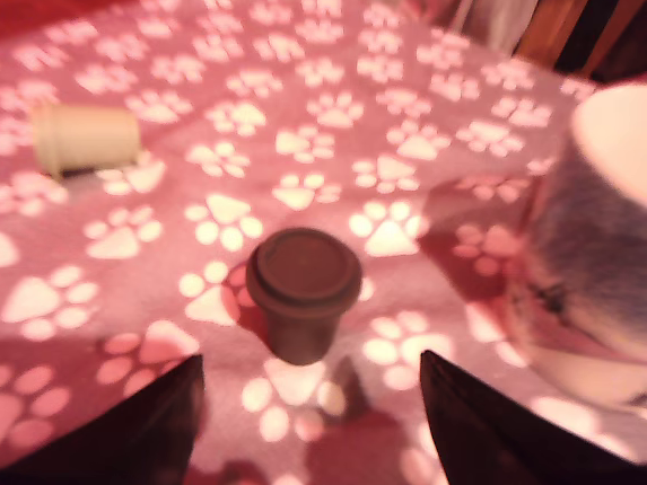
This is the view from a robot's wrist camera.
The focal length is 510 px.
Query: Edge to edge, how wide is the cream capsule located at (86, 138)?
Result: I'd put it at 2.9 centimetres.
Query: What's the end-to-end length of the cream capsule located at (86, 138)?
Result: About 4.5 centimetres.
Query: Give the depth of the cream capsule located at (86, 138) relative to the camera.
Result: The camera is 22.5 centimetres from the cream capsule located at (86, 138).
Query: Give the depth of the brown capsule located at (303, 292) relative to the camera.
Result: Approximately 14.5 centimetres.
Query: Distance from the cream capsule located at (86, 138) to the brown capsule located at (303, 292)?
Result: About 13.8 centimetres, straight-line.
